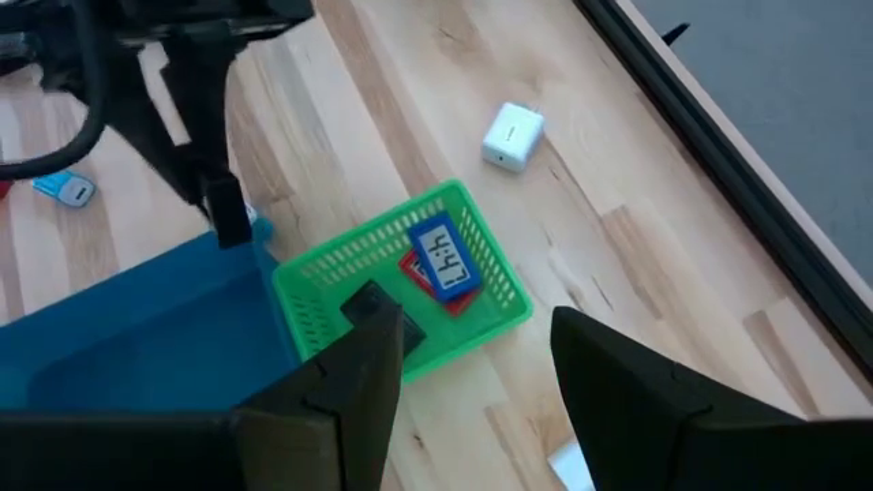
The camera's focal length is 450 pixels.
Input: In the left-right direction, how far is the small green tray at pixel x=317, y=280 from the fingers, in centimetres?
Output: 10.5 centimetres to the left
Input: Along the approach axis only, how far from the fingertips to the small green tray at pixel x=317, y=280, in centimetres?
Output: Roughly 22.0 centimetres
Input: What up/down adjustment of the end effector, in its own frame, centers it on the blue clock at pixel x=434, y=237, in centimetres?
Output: 5.5 centimetres down
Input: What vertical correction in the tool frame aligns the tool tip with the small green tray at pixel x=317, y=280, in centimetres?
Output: 8.9 centimetres down
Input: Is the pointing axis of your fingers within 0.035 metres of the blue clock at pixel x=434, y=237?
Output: No
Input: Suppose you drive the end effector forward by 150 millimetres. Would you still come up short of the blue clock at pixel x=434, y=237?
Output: Yes
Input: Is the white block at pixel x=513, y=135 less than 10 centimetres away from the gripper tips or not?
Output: No
